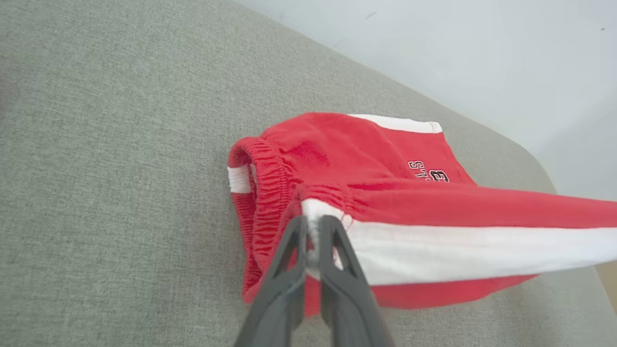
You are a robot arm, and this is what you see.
Input: How far apart are the spot located at (267, 186) and point (141, 151) in real space, point to point? Round it. Use a full sentence.
Output: distance from the spot located at (267, 186) to point (141, 151) is roughly 7 centimeters
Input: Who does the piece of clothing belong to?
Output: The photo can't tell me that.
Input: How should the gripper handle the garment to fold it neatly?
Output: Pinch the fabric gently by an edge, lift it slowly, and lay it over without bunching it.
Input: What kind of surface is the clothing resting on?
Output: A plain grey, fabric-like surface.
